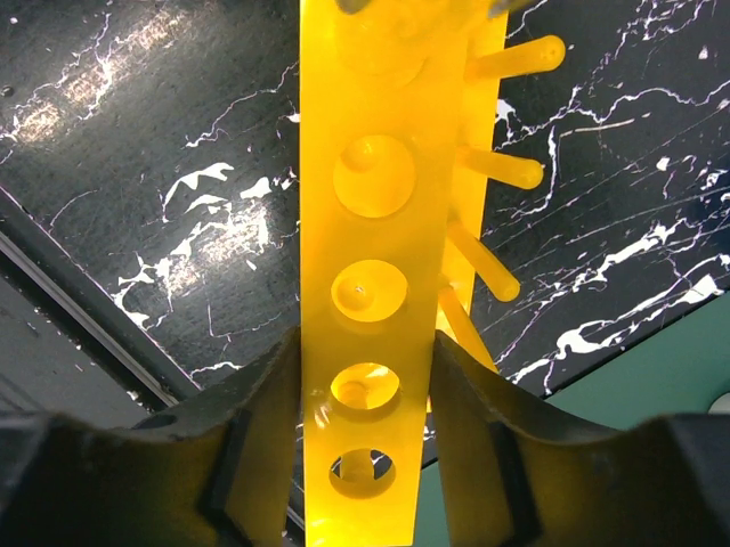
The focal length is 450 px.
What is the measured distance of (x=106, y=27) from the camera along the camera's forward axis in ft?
0.557

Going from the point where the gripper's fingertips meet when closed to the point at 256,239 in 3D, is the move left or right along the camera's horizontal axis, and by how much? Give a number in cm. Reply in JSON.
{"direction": "left", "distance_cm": 5.1}

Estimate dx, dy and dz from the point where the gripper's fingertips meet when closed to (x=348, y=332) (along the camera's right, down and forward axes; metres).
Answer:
(-0.004, -0.004, -0.023)

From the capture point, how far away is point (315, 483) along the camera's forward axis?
0.144 meters

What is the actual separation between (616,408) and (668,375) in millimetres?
36

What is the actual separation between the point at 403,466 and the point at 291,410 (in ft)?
0.149

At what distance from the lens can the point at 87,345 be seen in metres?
0.217

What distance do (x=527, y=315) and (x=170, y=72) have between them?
0.203 meters

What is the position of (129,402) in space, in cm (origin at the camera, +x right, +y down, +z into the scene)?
(-12.4, 6.4, 22.9)

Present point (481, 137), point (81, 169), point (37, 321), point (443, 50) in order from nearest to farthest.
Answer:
point (443, 50) → point (481, 137) → point (81, 169) → point (37, 321)

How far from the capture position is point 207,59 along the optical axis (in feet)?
0.582

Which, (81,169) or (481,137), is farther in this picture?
(81,169)

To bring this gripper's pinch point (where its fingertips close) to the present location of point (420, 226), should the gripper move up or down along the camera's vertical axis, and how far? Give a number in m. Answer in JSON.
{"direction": "up", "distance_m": 0.033}

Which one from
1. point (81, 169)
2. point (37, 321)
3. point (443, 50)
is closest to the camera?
point (443, 50)

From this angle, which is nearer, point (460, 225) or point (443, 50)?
point (443, 50)

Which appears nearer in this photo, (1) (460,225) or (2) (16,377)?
(1) (460,225)

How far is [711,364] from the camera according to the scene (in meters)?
0.263

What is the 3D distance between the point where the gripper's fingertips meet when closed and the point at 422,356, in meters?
0.026

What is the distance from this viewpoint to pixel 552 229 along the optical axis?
0.222 m

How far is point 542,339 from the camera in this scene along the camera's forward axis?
9.63 inches

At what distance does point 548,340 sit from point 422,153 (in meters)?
0.174

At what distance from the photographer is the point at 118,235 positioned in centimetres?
19.9

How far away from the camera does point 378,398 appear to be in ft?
0.463

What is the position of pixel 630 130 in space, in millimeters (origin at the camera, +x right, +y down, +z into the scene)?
(122, -70, 208)

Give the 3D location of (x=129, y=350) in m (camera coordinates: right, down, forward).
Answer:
(-0.121, 0.036, 0.223)

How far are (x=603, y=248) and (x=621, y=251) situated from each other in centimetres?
1.0

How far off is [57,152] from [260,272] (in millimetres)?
97
